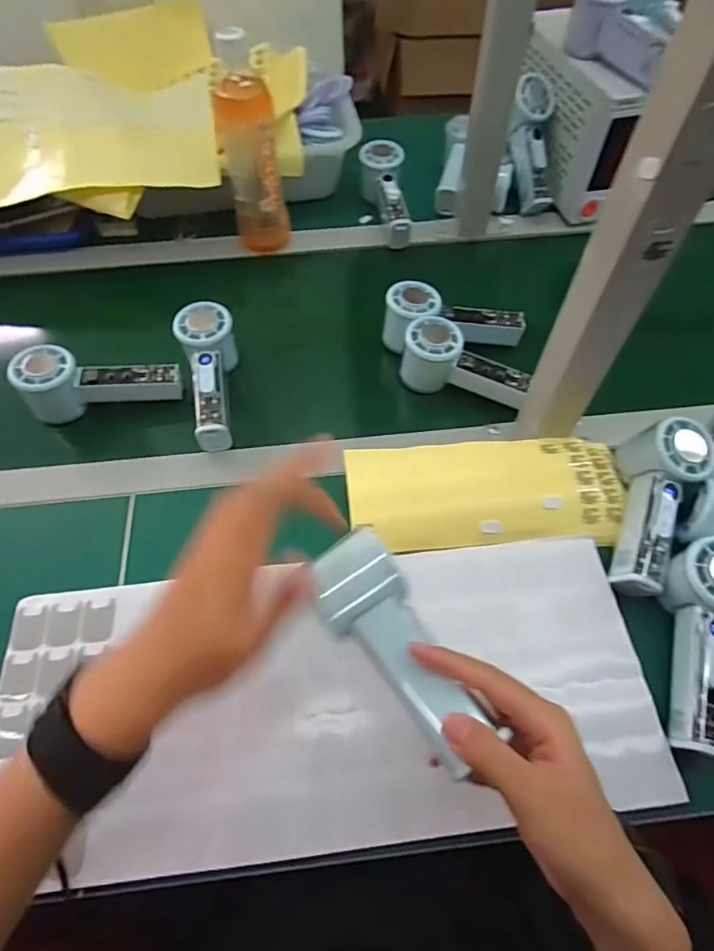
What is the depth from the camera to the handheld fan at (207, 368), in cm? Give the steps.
Opposite edges: (197, 301), (229, 448)
Real span across the view: about 15.5 cm
Span in pixels = sqrt((229 - 197)^2 + (448 - 301)^2) = 150 px
Focal length: about 520 px
Depth = focal length * real span / span in pixels = 520 * 15.5 / 150 = 53.7 cm
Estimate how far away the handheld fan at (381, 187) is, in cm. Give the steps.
Opposite edges: (380, 139), (391, 249)
Real span across the view: about 14.6 cm
Span in pixels = sqrt((391 - 380)^2 + (249 - 139)^2) = 111 px
Depth = focal length * real span / span in pixels = 520 * 14.6 / 111 = 68.4 cm
